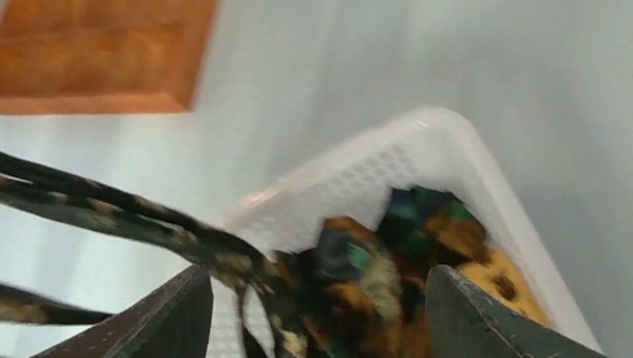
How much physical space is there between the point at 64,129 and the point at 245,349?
44.0cm

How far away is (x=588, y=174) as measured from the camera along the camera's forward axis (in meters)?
0.44

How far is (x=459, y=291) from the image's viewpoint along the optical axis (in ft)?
0.38

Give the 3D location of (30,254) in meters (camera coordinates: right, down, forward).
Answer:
(-0.352, 0.094, 0.680)

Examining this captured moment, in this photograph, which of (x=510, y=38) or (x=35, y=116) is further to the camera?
(x=35, y=116)

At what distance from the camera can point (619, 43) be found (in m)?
0.46

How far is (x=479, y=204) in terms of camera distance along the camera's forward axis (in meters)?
0.40

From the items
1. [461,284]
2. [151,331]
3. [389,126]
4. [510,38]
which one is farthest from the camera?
[510,38]

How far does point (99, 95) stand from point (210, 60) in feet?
0.43

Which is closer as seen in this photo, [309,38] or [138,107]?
[309,38]

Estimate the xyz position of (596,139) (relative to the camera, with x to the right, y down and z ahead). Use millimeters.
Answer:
(222, -31, 444)

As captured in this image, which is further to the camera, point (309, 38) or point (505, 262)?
point (309, 38)

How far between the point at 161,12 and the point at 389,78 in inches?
11.73

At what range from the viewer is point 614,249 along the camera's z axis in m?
0.41

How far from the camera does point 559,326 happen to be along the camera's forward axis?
320mm

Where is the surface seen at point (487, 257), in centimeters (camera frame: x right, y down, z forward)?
(11.8, 5.5, 38.4)

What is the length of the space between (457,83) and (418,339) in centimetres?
25.7

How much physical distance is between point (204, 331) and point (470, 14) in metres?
0.47

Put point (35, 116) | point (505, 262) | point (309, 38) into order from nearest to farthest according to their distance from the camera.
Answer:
1. point (505, 262)
2. point (309, 38)
3. point (35, 116)

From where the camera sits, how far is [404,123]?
40.2 centimetres

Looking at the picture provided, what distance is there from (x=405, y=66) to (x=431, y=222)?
0.19 metres

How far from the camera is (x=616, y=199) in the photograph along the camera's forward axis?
42.3 cm

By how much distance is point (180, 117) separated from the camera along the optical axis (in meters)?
0.65
